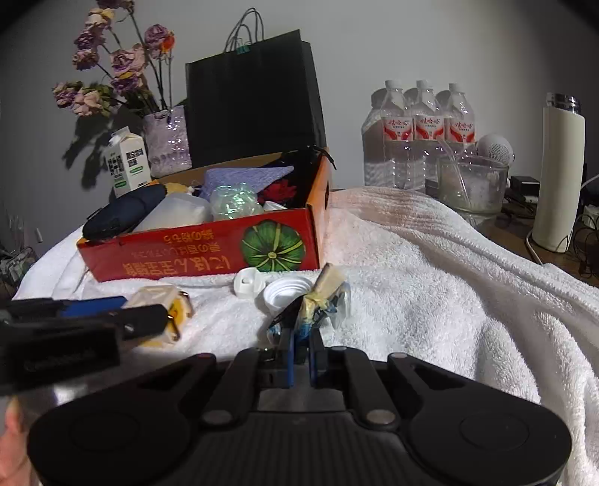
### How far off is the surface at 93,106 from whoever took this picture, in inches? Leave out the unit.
15.1

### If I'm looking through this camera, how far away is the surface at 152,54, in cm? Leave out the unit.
34.6

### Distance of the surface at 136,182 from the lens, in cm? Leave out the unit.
51.6

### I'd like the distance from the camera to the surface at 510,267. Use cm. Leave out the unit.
16.0

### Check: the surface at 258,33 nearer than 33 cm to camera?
no

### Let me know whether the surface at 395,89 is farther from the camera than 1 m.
no

